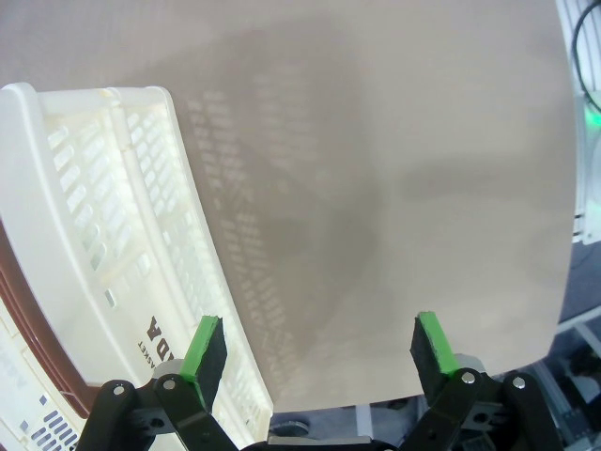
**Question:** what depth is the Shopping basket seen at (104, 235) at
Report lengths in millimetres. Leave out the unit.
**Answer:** 161

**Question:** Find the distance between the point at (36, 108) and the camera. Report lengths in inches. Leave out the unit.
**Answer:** 4.3

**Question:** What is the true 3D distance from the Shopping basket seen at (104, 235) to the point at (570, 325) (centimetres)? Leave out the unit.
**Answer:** 195.2

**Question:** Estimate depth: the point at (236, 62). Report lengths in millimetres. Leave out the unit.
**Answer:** 246

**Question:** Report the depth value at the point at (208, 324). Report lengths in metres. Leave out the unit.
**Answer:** 0.125

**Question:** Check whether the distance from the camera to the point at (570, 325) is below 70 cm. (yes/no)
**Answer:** No.

